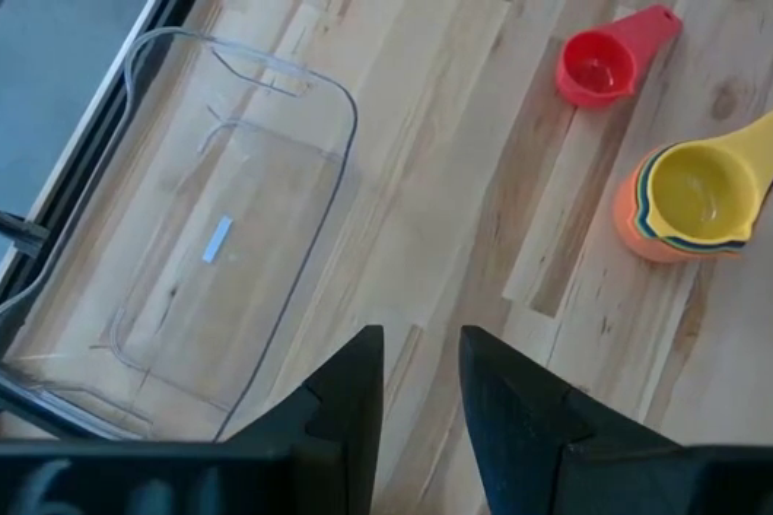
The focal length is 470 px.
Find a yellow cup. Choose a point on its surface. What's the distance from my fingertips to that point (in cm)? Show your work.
Where the fingertips would meet: pixel (427, 348), depth ≈ 11.0 cm
Yellow cup: pixel (699, 187), depth ≈ 33.4 cm
Ahead = object depth − fingertip depth = 33.4 − 11.0 = 22.4 cm
Right of the fingertips ≈ 21.5 cm
Down from the fingertips ≈ -7.5 cm
Straight-line distance = √(ahead² + right² + down²) = √(22.4² + 21.5² + (-7.5)²) = 31.9 cm
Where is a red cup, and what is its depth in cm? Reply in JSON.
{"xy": [608, 53], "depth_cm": 38.6}
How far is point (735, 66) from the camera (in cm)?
39.5
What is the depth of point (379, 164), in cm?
40.3
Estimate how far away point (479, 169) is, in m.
0.396
